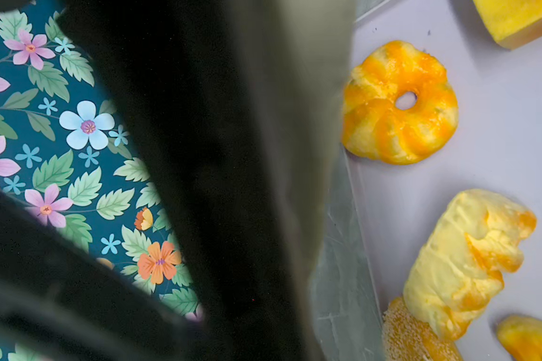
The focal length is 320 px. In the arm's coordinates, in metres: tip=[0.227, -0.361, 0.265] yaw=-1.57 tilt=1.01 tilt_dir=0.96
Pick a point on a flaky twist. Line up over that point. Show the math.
Flaky twist: at (463, 263)
Going straight down, the gripper lands at: (482, 229)
Error right in the picture ~ -0.012 m
Error up in the picture ~ -0.023 m
Picture right, in the arm's axes = (cos(yaw), sin(yaw)) = (cos(-1.57), sin(-1.57)) = (0.001, -1.000)
Picture up, in the arm's axes = (-sin(yaw), cos(yaw)) = (1.000, 0.001)
Move = error right * picture right + error up * picture up = -0.012 * (0.001, -1.000) + (-0.023) * (1.000, 0.001) = (-0.023, 0.012) m
Target = tip + move = (0.227, -0.361) + (-0.023, 0.012) = (0.204, -0.349) m
Distance to move = sqrt((-0.023)**2 + 0.012**2) = 0.026 m
Lined up to begin with (within 0.02 m)? 0.026 >= 0.02, so no
